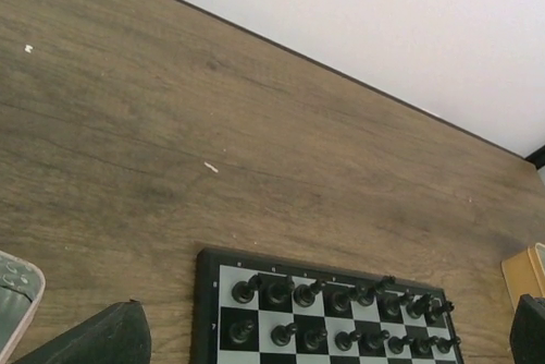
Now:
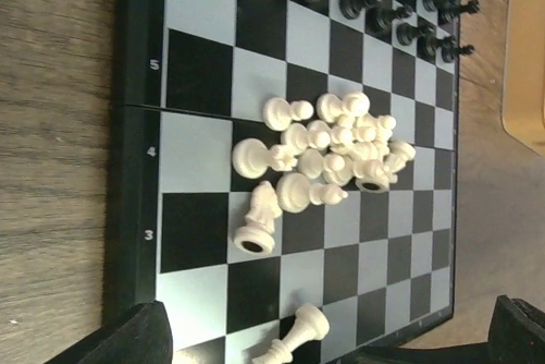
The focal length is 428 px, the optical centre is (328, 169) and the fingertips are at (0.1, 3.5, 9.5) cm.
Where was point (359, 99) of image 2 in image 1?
out of view
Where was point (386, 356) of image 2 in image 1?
out of view
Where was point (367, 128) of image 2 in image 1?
out of view
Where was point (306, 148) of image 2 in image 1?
out of view
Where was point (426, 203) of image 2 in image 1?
out of view
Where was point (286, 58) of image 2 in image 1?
out of view
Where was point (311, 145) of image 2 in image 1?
out of view
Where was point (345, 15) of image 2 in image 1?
[341, 349]
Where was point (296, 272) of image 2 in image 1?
out of view
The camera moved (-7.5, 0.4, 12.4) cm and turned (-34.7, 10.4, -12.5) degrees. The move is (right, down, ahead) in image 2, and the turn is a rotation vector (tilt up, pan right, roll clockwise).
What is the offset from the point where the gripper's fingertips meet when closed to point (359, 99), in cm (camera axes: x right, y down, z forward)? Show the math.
In image 1: out of view, so can't triangulate
Estimated depth ~ 22.9 cm
Right of the camera = (x - centre x) * depth / focal length = (359 - 328) * 22.9 / 428 = 1.7 cm
Down from the camera = (y - centre y) * depth / focal length = (99 - 169) * 22.9 / 428 = -3.7 cm
Offset = (right, down, depth) - fingertips = (1.7, -3.7, 22.9) - (0.1, 3.5, 9.5) = (1.6, -7.2, 13.4) cm
Between the fingers? no
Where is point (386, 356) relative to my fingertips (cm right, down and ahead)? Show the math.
In image 1: out of view, so can't triangulate
Estimated depth ~ 20.6 cm
Right of the camera = (x - centre x) * depth / focal length = (386 - 328) * 20.6 / 428 = 2.8 cm
Down from the camera = (y - centre y) * depth / focal length = (356 - 169) * 20.6 / 428 = 9.0 cm
Offset = (right, down, depth) - fingertips = (2.8, 9.0, 20.6) - (0.1, 3.5, 9.5) = (2.7, 5.5, 11.1) cm
Between the fingers? no
